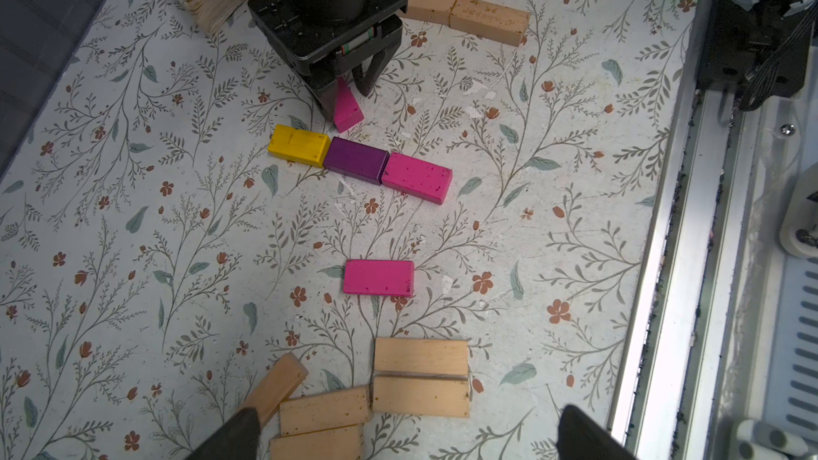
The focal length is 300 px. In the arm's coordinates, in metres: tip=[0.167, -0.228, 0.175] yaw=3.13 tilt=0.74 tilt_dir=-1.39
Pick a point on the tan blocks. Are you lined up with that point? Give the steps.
Tan blocks: pixel (421, 384)
Going straight down, the gripper lands at: (438, 369)
Gap right in the image ≈ -0.014 m
Gap up in the image ≈ -0.010 m
Image right, in the arm's axes = (cos(yaw), sin(yaw)) = (cos(3.13), sin(3.13)) = (-1.000, 0.012)
Image up, in the arm's axes = (-sin(yaw), cos(yaw)) = (-0.012, -1.000)
Move = gap right × image right + gap up × image up = -0.014 × (-1.000, 0.012) + (-0.010) × (-0.012, -1.000) = (0.014, 0.010) m
Target = tip + move = (0.167, -0.228) + (0.014, 0.010) = (0.181, -0.218) m
Distance to move = √(0.014² + 0.010²) = 0.017 m
Lined up (within 0.02 m)? 0.017 < 0.02, so yes
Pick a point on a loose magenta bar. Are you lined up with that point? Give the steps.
Loose magenta bar: pixel (378, 277)
Going straight down, the gripper lands at: (438, 369)
Gap right in the image ≈ -0.050 m
Gap up in the image ≈ 0.069 m
Image right, in the arm's axes = (cos(yaw), sin(yaw)) = (cos(3.13), sin(3.13)) = (-1.000, 0.012)
Image up, in the arm's axes = (-sin(yaw), cos(yaw)) = (-0.012, -1.000)
Move = gap right × image right + gap up × image up = -0.050 × (-1.000, 0.012) + 0.069 × (-0.012, -1.000) = (0.049, -0.070) m
Target = tip + move = (0.167, -0.228) + (0.049, -0.070) = (0.216, -0.298) m
Distance to move = √(0.049² + (-0.070)²) = 0.085 m
Lined up (within 0.02 m)? 0.085 ≥ 0.02, so no
